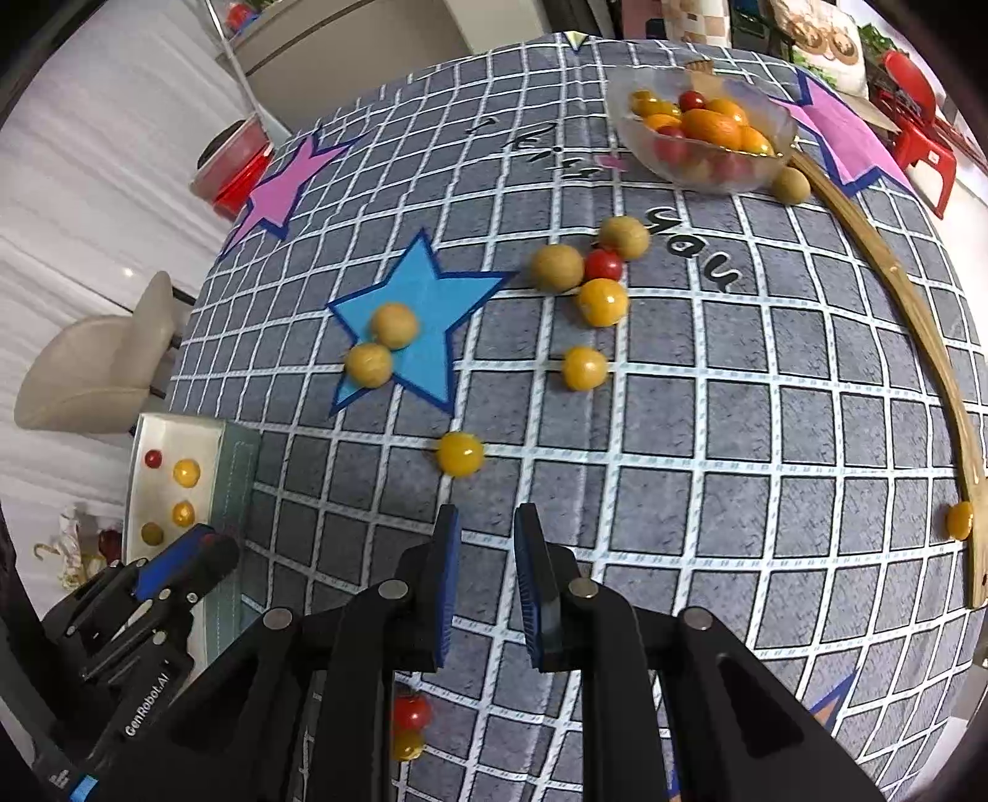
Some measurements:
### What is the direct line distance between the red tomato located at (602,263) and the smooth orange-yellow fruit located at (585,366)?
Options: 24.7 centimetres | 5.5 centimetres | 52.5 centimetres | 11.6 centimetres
5.5 centimetres

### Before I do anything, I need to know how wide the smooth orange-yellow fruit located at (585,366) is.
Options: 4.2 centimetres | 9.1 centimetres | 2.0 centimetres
2.0 centimetres

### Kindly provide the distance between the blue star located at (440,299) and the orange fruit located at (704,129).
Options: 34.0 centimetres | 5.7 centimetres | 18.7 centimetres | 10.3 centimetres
18.7 centimetres

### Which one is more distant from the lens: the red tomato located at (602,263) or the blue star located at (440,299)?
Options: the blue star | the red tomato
the blue star

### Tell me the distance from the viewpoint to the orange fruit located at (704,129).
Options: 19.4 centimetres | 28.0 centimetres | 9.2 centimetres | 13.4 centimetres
13.4 centimetres

